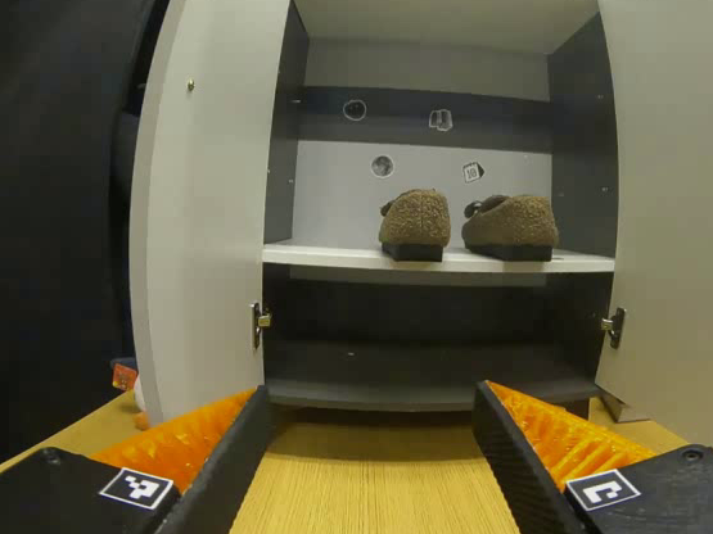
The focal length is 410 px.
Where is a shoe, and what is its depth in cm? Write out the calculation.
Location: (415, 230)
Edges: (380, 225), (450, 225)
Size in the image = 450 - 380 = 70 px
True size ≈ 7.7 cm
Depth = focal length × true size / size in the image = 410 × 7.7 / 70 = 45.1 cm
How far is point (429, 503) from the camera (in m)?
0.360
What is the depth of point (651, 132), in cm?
40.1
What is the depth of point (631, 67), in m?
0.433
